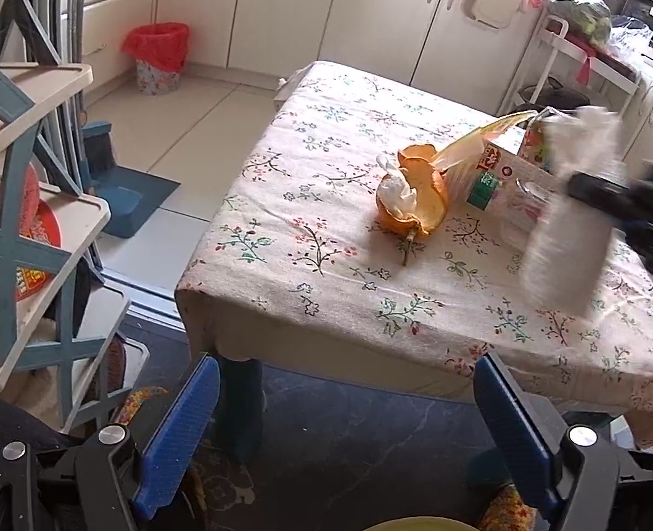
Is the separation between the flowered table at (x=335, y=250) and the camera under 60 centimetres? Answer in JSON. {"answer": true}
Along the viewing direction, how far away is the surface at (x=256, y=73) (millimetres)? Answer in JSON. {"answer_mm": 1398}
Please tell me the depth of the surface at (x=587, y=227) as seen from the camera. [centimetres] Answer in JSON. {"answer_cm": 18.9}
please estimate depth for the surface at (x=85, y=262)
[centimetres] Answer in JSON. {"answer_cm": 42.5}
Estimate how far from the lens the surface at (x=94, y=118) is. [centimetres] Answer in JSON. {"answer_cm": 108.8}
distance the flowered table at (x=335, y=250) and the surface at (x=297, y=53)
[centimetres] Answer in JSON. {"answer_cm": 132.7}
